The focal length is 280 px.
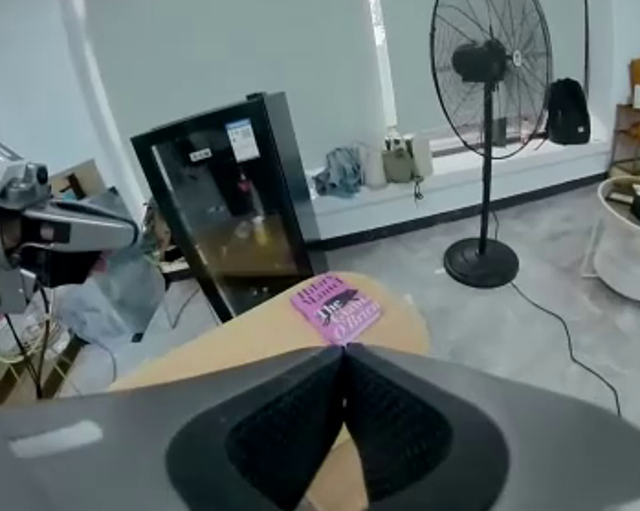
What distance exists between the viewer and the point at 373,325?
2.434 ft

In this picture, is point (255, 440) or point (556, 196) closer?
point (255, 440)

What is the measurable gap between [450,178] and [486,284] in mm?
704

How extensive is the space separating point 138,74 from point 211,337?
5.077 feet

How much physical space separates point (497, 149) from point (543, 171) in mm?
377

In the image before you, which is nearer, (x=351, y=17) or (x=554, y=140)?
(x=351, y=17)

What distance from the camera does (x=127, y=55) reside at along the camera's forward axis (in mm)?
1195

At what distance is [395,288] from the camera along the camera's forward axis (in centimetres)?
143.7

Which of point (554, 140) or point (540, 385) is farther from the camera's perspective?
point (554, 140)

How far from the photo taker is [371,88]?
55.79 inches

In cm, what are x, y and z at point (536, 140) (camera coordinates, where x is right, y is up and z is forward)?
(166.1, 83.8, 163.0)

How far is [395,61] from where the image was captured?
4.273ft

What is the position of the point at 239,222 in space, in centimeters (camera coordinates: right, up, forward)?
(-25.1, 9.8, 84.5)

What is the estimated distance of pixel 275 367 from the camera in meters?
0.094

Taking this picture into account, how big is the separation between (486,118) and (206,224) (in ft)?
3.765

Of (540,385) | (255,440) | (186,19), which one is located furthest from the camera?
(186,19)

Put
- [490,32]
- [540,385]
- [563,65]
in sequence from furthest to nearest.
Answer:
1. [563,65]
2. [540,385]
3. [490,32]

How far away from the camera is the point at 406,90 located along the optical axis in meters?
1.405

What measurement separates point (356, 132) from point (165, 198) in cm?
122.6

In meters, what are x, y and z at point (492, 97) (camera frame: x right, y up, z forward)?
(0.692, 0.617, 0.869)

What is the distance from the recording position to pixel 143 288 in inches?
64.28

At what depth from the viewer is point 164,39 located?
116.8 centimetres

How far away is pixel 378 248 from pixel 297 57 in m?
1.249
